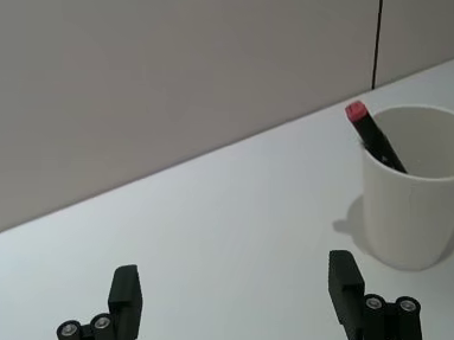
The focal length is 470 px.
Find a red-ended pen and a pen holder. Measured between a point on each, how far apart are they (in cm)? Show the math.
Red-ended pen: at (375, 141), depth ~ 32.1 cm
Pen holder: at (415, 209), depth ~ 32.2 cm
Offset across the image ~ 5.5 cm
Depth offset = 32.2 - 32.1 = 0.1 cm
Straight-line distance = sqrt(offset across the image**2 + depth offset**2) = sqrt(5.5**2 + 0.1**2) = 5.5 cm
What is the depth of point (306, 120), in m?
0.548
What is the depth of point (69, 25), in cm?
38.7
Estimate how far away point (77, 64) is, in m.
0.406
